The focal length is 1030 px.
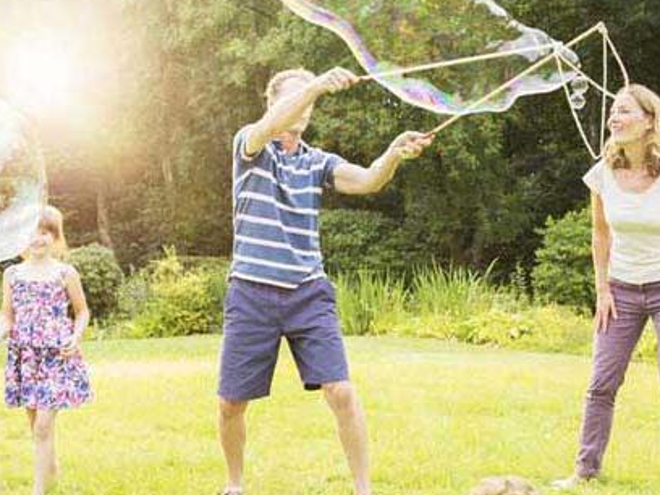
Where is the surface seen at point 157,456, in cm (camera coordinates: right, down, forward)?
(-88, 108, 521)

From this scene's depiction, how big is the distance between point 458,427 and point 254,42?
1372 cm

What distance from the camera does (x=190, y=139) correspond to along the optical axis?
22418 mm

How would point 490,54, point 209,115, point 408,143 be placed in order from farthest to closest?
point 209,115
point 490,54
point 408,143

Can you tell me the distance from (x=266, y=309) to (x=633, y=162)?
1813 mm

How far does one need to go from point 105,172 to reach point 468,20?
21118 millimetres

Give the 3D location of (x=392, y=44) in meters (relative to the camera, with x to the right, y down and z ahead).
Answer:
(0.27, -0.89, 4.58)

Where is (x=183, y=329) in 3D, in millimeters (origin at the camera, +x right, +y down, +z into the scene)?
(-1966, 1098, 13705)

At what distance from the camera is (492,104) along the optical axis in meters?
4.60

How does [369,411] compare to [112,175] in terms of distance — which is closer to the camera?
[369,411]

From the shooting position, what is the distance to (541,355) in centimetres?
1042

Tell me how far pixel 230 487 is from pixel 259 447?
107cm

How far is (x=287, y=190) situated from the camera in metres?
4.16

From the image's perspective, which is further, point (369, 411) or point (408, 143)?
point (369, 411)

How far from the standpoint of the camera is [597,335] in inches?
190

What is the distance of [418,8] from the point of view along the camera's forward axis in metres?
4.67

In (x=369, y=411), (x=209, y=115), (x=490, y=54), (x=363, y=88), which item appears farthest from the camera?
(x=209, y=115)

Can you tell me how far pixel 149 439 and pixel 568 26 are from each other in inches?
684

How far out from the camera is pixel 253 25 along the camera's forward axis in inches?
749

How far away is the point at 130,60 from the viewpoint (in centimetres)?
2214

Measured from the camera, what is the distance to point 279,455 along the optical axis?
209 inches

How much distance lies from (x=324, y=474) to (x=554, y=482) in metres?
1.05

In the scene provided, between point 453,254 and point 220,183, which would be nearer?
point 453,254
